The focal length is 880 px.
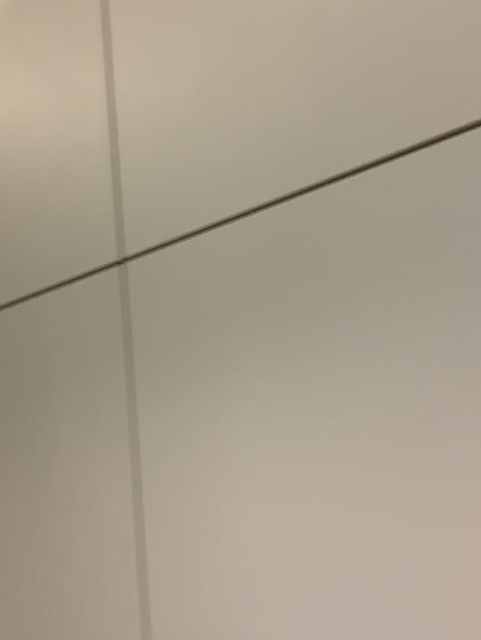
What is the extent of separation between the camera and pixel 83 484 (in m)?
1.70

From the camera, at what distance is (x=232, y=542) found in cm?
139

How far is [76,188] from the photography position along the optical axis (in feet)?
5.84

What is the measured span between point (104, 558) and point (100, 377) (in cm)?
33

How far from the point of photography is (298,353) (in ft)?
4.25

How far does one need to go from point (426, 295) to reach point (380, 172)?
0.19 meters

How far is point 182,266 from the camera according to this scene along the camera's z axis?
1.51m

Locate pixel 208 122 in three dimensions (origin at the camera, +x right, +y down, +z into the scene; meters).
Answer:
(-0.06, -0.34, 1.48)

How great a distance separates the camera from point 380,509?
1.17 meters

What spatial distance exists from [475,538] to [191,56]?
3.03 ft

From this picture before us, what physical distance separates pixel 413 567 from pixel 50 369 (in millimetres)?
937

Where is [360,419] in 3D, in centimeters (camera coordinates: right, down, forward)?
(16, 13, 119)

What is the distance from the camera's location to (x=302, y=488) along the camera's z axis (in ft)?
4.19

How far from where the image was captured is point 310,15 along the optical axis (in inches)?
51.7

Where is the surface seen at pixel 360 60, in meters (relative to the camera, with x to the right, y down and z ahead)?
(0.17, -0.37, 1.23)

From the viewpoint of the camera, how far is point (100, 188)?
1.71m
